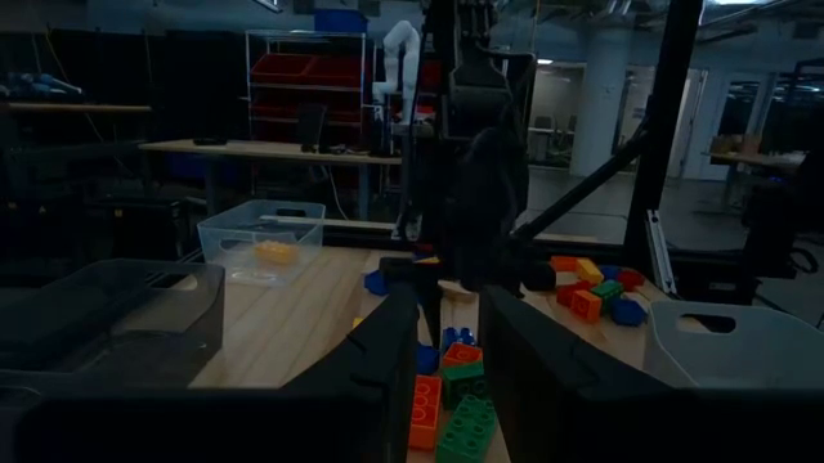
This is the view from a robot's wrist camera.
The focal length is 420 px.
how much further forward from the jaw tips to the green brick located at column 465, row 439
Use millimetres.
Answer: 143 mm
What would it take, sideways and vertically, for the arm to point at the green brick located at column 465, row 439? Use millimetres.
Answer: Right by 27 mm / down by 193 mm
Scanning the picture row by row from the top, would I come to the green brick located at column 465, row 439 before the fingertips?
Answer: No
